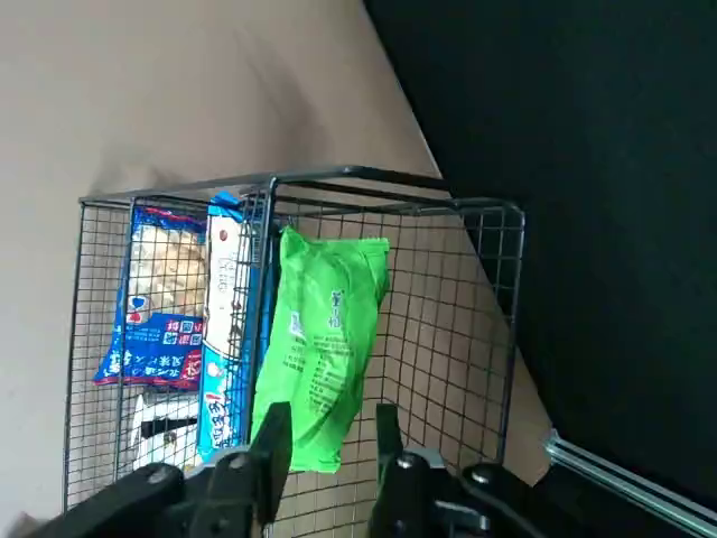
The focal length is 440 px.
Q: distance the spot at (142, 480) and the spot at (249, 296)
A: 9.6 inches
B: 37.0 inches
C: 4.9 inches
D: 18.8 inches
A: A: 9.6 inches
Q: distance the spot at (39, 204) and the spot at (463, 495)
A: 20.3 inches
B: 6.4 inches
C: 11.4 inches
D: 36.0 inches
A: A: 20.3 inches
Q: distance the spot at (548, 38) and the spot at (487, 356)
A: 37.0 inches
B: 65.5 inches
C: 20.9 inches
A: C: 20.9 inches
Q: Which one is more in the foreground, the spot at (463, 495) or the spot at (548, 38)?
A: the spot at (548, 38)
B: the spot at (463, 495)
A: B: the spot at (463, 495)
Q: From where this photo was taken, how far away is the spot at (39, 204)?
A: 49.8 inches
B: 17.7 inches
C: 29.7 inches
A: B: 17.7 inches
